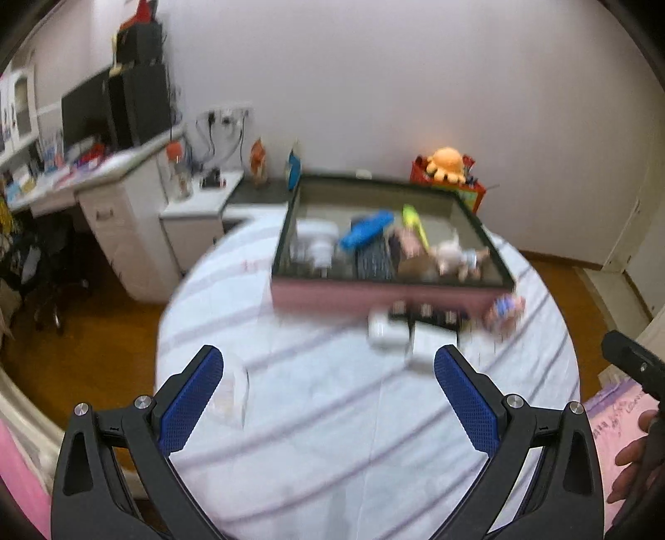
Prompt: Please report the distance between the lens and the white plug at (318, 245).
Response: about 29.2 cm

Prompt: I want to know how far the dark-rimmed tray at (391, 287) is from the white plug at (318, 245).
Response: about 9.7 cm

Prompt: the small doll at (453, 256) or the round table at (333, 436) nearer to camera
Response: the round table

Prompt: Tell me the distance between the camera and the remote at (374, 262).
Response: about 31.3 cm

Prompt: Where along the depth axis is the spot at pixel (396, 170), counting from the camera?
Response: about 118.1 cm

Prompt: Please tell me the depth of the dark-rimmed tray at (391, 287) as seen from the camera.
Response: about 24.4 cm

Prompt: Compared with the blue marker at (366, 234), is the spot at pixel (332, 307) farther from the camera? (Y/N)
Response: N

